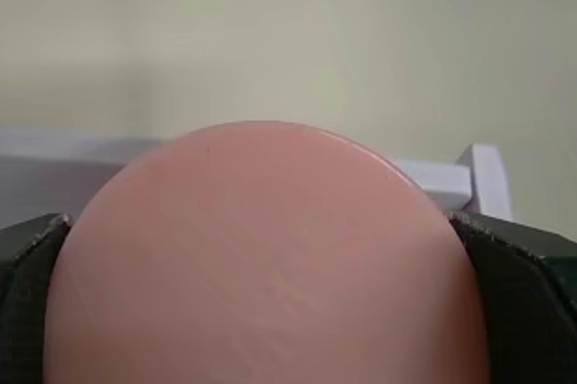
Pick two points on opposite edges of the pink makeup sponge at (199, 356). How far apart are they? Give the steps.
Physical span ≈ 4.9 cm
Endpoints: (45, 356), (487, 356)
Span in the image = 487 − 45 = 442 px
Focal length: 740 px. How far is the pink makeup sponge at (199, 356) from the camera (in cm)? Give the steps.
Distance from the camera = focal length × physical span / span in the image = 740 × 4.9 / 442 = 8.2 cm
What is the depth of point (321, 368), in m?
0.077
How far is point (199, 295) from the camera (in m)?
0.079
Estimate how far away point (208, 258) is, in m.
0.081
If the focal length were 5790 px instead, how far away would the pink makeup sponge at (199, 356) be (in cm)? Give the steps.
Distance from the camera = focal length × physical span / span in the image = 5790 × 4.9 / 442 = 64.2 cm
